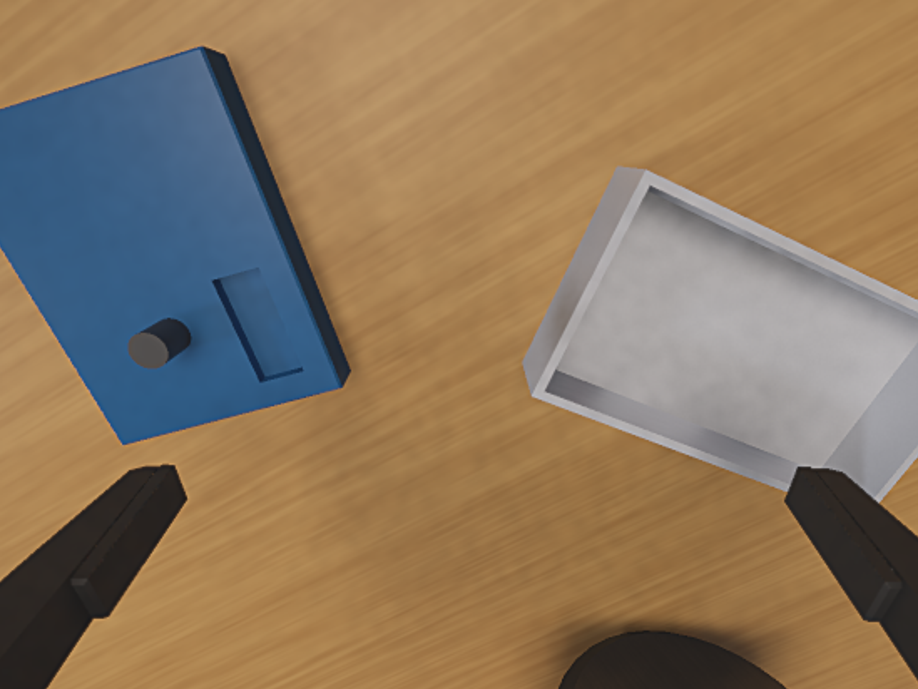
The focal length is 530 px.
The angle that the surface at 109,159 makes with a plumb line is 90°.
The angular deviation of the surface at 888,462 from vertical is 1°.
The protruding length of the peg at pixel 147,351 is 0.01 m.
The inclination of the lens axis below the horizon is 70°.
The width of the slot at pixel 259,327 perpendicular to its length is 0.01 m.
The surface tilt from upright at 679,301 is 90°.
